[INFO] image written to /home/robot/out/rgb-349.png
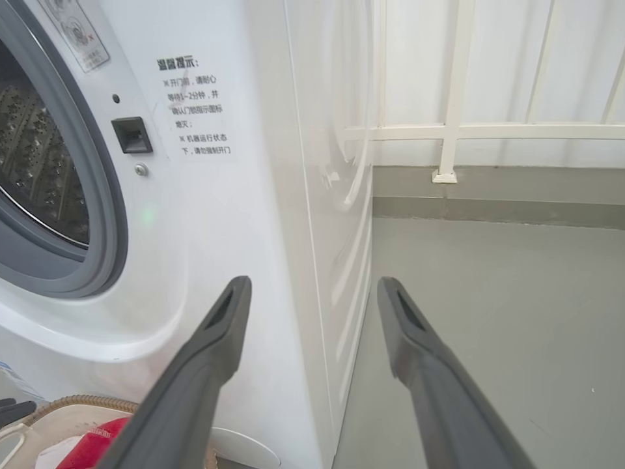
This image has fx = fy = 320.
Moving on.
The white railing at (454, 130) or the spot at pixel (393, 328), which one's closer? The spot at pixel (393, 328)
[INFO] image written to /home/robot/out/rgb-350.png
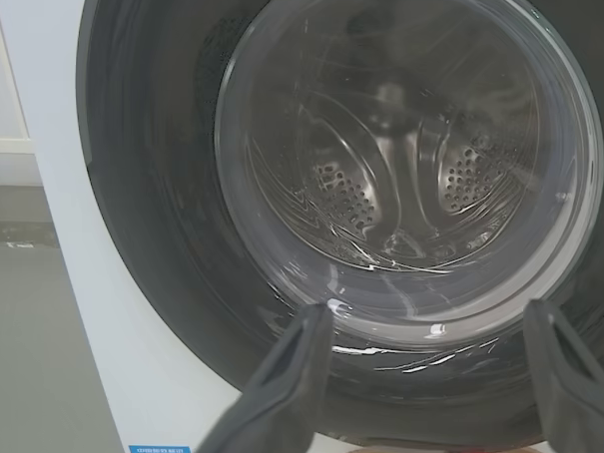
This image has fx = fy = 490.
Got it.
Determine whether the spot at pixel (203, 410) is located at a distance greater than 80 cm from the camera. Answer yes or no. No
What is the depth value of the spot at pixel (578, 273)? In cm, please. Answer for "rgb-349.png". 72.9 cm
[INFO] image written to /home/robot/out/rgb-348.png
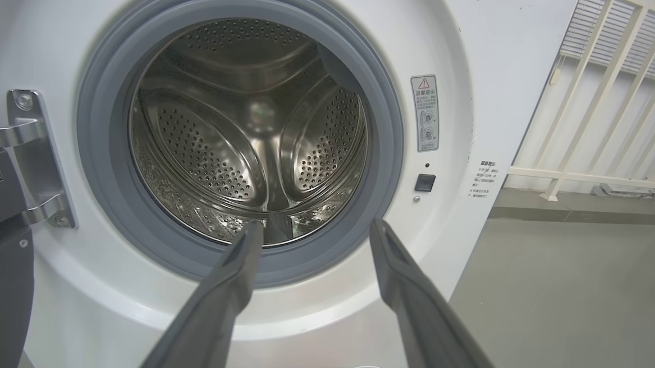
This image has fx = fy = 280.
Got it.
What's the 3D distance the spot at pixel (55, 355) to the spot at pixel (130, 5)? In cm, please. 44.2 cm
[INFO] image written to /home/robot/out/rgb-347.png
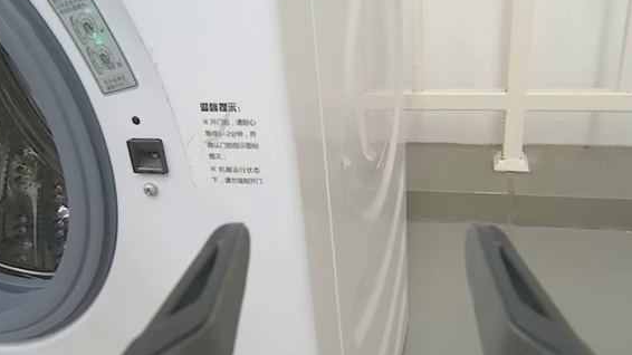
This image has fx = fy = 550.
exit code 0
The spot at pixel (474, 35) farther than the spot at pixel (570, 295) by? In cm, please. 31.5 cm
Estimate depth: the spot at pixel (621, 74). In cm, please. 109.1 cm
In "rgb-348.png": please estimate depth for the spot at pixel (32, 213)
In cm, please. 22.5 cm
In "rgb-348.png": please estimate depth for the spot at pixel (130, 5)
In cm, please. 22.0 cm
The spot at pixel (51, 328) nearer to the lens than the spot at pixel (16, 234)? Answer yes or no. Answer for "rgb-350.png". Yes
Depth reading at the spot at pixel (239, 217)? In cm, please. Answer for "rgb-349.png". 18.7 cm
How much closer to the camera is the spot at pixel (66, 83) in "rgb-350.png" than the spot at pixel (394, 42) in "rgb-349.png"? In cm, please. 58.2 cm
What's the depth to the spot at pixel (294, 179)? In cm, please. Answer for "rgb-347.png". 28.8 cm
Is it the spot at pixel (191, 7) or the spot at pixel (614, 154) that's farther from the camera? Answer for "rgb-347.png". The spot at pixel (614, 154)
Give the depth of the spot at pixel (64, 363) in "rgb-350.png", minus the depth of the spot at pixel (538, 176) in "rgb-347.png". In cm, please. -32.1 cm
